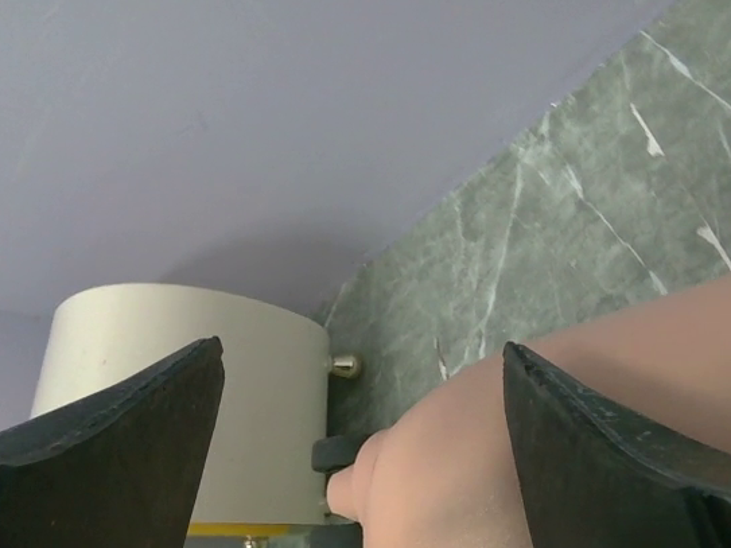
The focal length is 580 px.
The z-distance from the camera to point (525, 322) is 0.423 metres.
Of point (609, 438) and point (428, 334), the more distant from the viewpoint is point (428, 334).
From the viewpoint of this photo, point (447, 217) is 0.517 metres away.
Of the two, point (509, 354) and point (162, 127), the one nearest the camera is point (509, 354).
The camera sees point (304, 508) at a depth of 0.445 metres.
